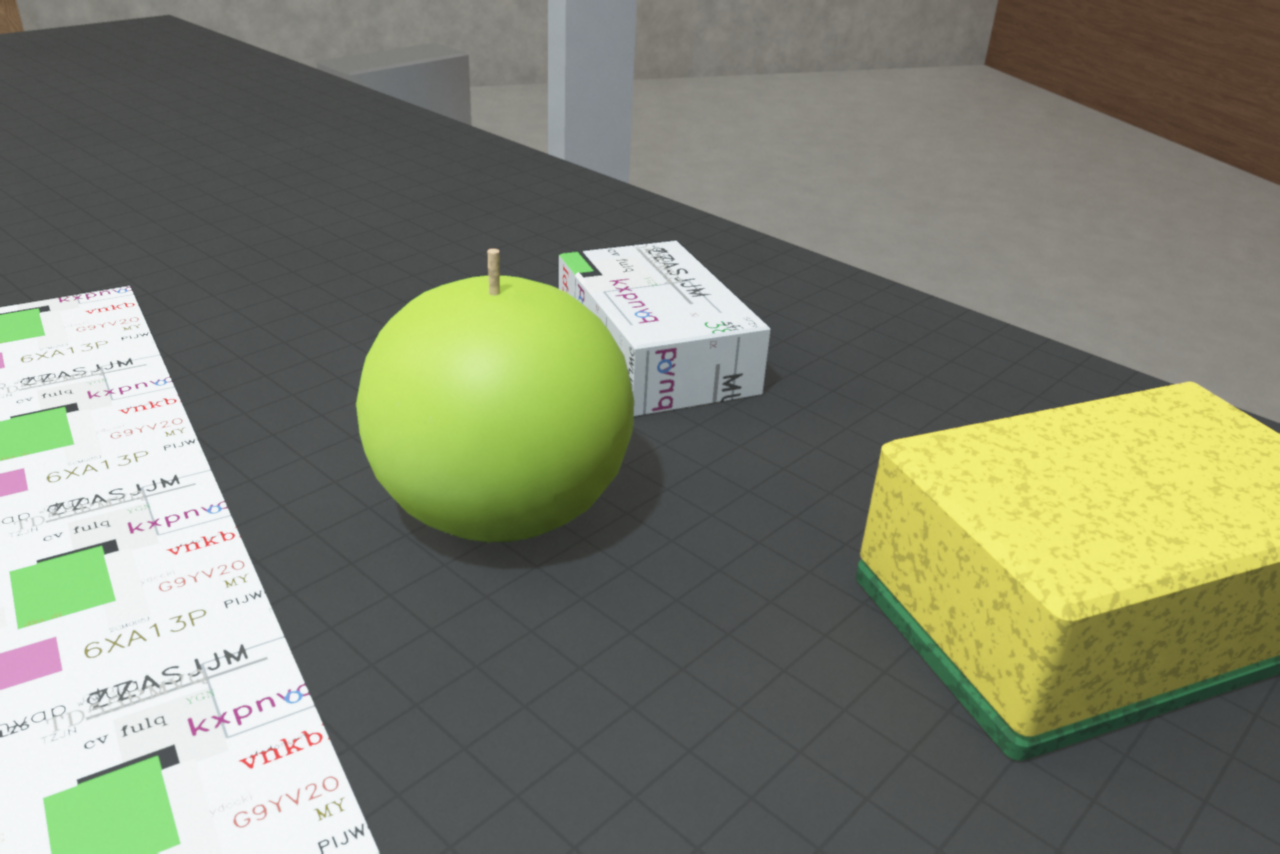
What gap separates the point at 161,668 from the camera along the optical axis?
0.706 feet

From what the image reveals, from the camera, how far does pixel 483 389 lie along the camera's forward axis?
0.219 metres

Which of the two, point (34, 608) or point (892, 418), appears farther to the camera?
point (892, 418)

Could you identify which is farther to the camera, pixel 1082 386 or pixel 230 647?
pixel 1082 386

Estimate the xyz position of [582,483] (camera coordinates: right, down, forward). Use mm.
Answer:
(-13, 13, 233)

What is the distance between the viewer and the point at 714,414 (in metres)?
0.311

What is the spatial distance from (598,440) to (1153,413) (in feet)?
0.426

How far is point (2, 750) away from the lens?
0.643ft

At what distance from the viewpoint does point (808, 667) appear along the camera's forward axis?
224 mm

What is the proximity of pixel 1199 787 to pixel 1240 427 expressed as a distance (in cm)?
8.5

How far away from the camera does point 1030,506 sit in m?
0.210

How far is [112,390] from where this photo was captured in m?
0.306

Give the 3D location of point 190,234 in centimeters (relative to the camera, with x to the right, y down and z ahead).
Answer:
(-17.5, -7.5, 40.6)

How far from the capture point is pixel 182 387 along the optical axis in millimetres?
310

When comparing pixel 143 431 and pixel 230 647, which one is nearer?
pixel 230 647

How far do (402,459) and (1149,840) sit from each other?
0.164 metres

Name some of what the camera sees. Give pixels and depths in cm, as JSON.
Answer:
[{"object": "sponge", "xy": [1083, 561], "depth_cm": 19.6}]

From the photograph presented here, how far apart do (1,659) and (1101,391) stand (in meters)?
0.309
